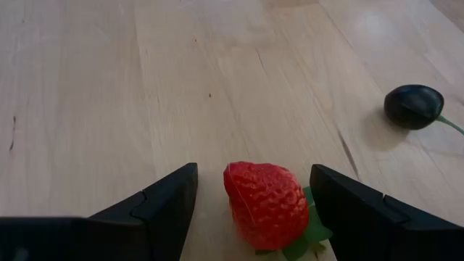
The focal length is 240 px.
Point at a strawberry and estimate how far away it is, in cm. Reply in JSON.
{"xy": [264, 203], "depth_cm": 8.3}
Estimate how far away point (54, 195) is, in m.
0.104
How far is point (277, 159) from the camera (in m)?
0.119
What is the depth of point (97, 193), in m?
0.106
